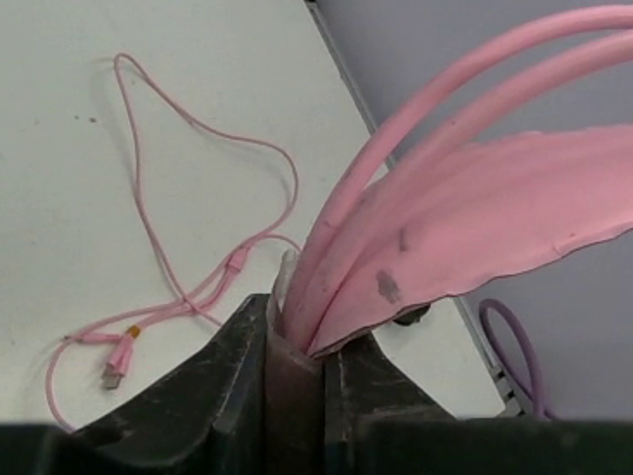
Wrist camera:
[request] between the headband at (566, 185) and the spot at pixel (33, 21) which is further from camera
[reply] the spot at pixel (33, 21)
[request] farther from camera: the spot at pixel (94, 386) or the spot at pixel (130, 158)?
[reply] the spot at pixel (130, 158)
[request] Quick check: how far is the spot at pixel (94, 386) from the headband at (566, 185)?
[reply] 54 cm
